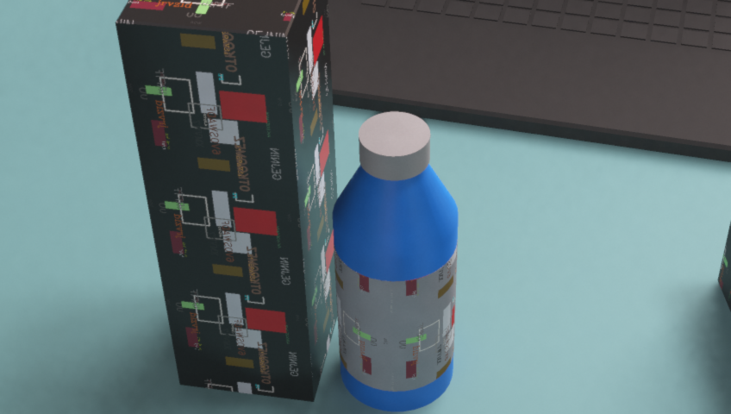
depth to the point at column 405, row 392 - 60.9 centimetres
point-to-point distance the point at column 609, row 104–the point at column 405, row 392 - 25.5 centimetres
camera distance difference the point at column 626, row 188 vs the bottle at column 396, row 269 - 18.0 centimetres
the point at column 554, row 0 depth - 85.8 centimetres
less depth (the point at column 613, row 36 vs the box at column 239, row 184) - The box at column 239, row 184
